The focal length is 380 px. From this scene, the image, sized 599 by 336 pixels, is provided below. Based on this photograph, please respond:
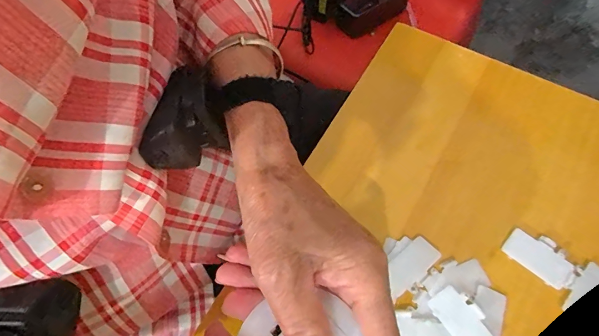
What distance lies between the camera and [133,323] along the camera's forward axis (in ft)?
0.88

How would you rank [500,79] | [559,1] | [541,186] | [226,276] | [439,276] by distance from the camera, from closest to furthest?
1. [226,276]
2. [439,276]
3. [541,186]
4. [500,79]
5. [559,1]

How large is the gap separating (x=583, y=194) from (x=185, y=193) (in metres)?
0.32

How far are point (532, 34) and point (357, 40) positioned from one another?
0.44m

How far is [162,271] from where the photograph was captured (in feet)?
0.86

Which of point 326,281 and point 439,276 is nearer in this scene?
point 326,281

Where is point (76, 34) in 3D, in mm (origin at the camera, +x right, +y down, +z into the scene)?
(-84, -51, 142)

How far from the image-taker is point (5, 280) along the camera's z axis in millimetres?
189

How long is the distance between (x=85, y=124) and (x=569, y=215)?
34.8 centimetres

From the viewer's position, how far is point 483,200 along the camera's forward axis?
0.31m

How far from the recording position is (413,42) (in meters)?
0.39

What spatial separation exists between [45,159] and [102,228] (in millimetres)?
52

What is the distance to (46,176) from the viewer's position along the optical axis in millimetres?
169

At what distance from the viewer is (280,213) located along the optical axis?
0.18 metres

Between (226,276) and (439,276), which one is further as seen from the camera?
(439,276)

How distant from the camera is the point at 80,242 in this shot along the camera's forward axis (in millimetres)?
201

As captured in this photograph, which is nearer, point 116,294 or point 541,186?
point 116,294

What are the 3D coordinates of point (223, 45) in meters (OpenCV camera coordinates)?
(-0.048, -0.078, 0.239)

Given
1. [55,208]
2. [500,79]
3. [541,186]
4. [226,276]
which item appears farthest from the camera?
[500,79]

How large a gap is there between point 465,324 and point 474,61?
0.25 m

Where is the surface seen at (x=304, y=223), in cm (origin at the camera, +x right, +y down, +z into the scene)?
(0.2, 2.6, 17.8)

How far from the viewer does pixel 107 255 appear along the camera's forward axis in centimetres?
21.5
